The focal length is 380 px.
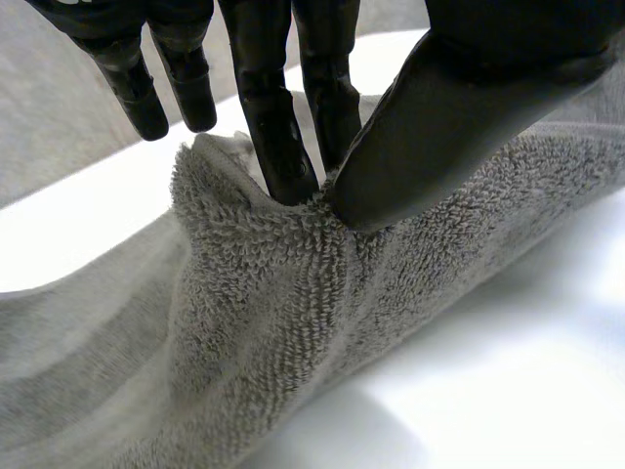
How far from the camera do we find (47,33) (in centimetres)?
57.2

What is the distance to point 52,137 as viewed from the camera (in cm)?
61.2

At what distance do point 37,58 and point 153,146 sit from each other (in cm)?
19.9

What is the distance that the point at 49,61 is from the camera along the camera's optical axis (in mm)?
581

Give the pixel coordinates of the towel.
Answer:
(274, 283)

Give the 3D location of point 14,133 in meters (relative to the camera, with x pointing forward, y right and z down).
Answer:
(0.579, -0.456, -0.159)

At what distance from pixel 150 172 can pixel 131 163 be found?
3.29 inches

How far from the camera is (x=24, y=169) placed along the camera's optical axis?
0.600 meters

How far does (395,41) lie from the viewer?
823 mm

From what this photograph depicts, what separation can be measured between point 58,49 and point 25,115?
11.4cm

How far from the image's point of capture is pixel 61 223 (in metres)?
0.481

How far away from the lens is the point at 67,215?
49.7 cm

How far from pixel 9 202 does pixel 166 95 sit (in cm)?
31.3

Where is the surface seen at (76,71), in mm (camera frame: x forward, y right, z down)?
(608, -379, -266)

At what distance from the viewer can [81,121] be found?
2.074ft
